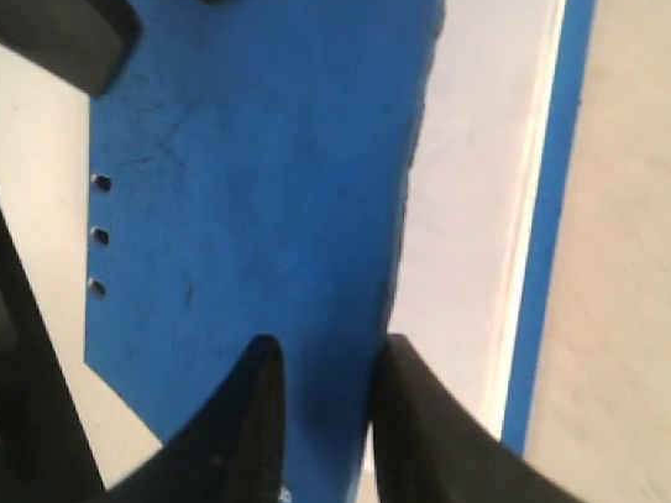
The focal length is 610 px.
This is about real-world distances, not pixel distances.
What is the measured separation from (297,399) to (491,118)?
0.282ft

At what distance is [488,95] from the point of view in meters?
0.154

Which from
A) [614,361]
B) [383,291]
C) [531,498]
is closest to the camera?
[531,498]

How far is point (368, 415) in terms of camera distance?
0.107 m

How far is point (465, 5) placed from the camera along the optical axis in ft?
0.506

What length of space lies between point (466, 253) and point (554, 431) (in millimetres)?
48

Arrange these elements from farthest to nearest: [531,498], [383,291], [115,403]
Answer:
1. [115,403]
2. [383,291]
3. [531,498]

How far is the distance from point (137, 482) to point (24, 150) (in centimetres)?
25.1

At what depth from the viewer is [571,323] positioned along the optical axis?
5.90 inches

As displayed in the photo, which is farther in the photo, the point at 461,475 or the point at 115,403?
the point at 115,403

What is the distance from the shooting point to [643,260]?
0.139 m

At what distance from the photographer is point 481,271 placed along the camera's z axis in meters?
0.161

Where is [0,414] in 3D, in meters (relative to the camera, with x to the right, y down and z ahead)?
(-0.172, 0.083, 0.318)

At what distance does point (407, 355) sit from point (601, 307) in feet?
0.207

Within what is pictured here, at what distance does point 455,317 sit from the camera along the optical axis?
0.548 feet

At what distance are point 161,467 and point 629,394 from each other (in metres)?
0.113

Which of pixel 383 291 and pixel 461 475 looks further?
pixel 383 291

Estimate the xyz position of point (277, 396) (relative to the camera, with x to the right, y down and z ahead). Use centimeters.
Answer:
(-1.0, 2.4, 10.4)

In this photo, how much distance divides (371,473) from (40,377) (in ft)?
0.599

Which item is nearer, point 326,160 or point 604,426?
point 326,160

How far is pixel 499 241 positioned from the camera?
0.157 m

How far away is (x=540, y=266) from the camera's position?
0.153 meters

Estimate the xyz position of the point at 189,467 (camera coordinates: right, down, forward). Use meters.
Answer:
(-0.018, 0.026, 0.075)
